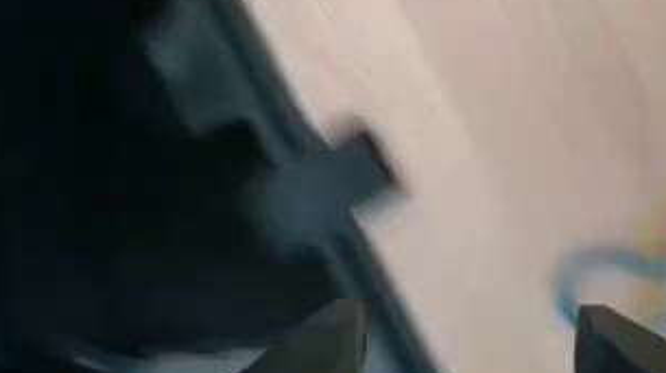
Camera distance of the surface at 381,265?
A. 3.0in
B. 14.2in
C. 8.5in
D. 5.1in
C

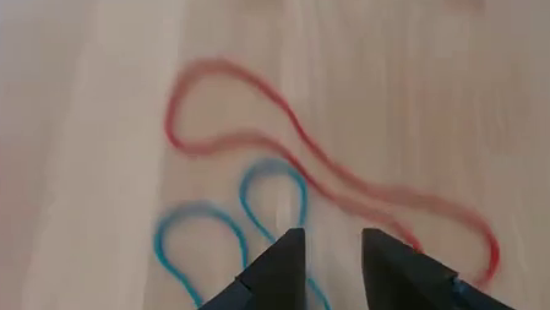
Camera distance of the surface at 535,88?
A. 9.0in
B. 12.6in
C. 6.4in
C

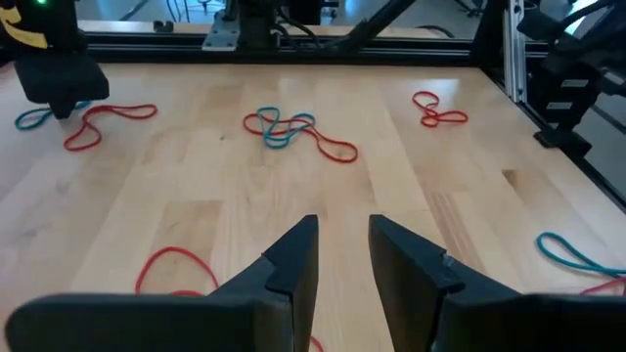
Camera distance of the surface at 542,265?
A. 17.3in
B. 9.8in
B

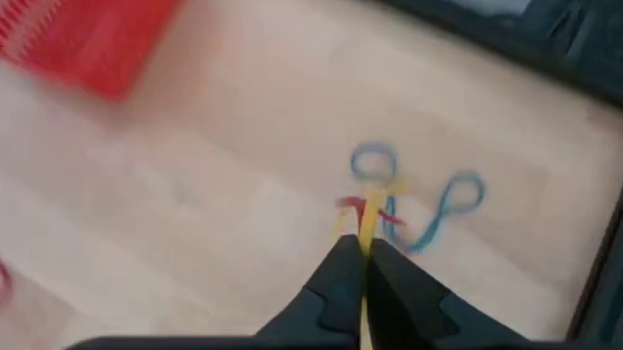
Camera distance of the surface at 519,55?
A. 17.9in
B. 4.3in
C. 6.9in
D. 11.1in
D

